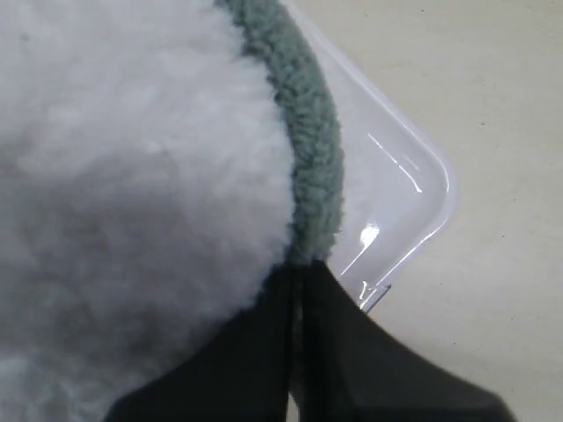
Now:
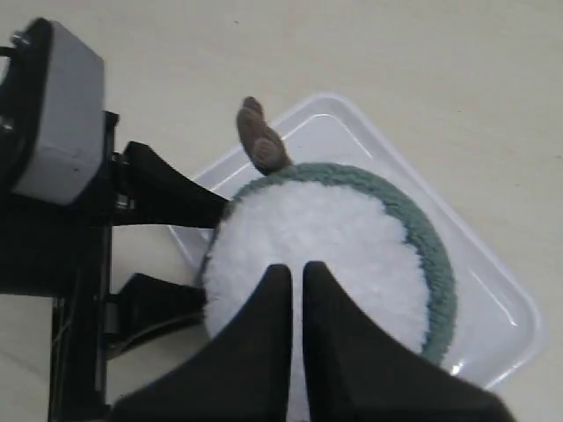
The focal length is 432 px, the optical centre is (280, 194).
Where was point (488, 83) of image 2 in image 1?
out of view
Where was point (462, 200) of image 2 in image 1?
[353, 38]
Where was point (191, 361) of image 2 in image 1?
on the gripper
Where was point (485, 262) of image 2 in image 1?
[384, 117]
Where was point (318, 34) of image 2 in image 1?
out of view
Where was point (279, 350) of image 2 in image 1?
on the gripper
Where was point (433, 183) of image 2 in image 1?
[314, 16]
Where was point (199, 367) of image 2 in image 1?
on the gripper
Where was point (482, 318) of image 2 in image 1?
[383, 189]
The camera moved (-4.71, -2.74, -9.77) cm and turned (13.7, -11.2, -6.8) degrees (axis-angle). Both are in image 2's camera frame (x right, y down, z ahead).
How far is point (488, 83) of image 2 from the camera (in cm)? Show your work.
Same point in image 1: out of view, so can't triangulate
Depth by eye ≈ 40.1 cm
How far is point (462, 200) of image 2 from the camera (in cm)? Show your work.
Same point in image 1: (353, 38)
Lens distortion: small
With the camera's turn undone = (353, 38) rotated by (-13.7, 11.2, 6.8) degrees = (450, 157)
Disparity in y = 157 - 200 = -43 px
Pixels from centre = 157 - 194 = -37 px
Depth = (focal length · move down - pixels from centre · move ahead) / disparity = (432 · (-2.74) - (-37) · (-9.77)) / (-43) = (-1183.68 - 361.49) / (-43) = -1545.17 / (-43) = 35.9 cm
